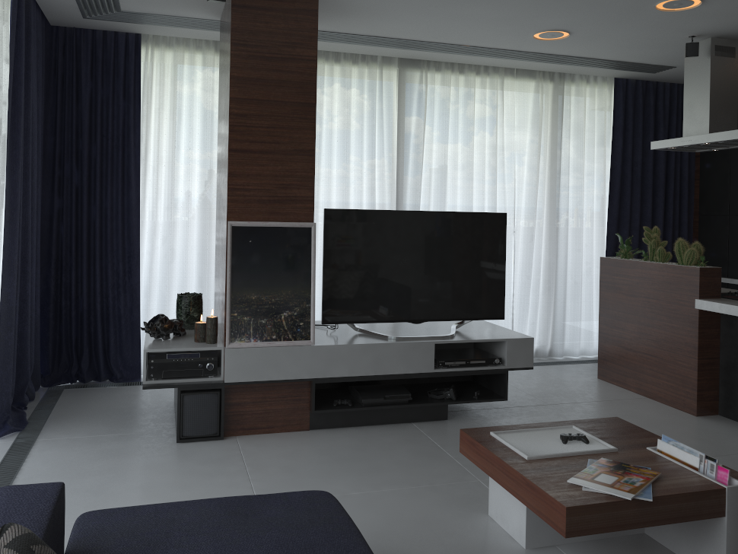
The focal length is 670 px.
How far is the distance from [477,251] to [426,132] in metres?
1.65

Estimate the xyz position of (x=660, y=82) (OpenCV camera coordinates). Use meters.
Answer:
(2.73, -1.81, 6.15)

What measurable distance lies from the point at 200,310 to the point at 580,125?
3.77m

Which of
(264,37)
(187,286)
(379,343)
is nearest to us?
(264,37)

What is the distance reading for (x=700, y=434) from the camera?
410cm

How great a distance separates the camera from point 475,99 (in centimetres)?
574

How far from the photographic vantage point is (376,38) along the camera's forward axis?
4.78m

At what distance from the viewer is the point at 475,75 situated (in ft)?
18.5

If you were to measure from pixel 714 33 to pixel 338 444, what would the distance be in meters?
3.68

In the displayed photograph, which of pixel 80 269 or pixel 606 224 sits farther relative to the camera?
pixel 606 224

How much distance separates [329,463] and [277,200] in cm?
144

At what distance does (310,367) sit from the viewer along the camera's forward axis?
390 cm

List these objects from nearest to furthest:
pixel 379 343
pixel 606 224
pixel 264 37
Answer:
pixel 264 37 → pixel 379 343 → pixel 606 224

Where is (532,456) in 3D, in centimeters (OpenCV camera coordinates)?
(62, 68, 263)

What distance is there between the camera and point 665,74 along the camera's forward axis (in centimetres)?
580

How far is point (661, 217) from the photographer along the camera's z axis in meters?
6.24

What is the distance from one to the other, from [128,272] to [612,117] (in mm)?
4431

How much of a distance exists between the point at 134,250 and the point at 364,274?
1880mm

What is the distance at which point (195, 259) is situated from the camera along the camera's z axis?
521cm

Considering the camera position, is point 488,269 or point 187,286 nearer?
point 488,269

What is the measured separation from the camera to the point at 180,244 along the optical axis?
202 inches

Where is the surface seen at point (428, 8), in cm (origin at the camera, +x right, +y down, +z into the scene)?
(37, -167, 406)

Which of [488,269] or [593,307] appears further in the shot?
[593,307]
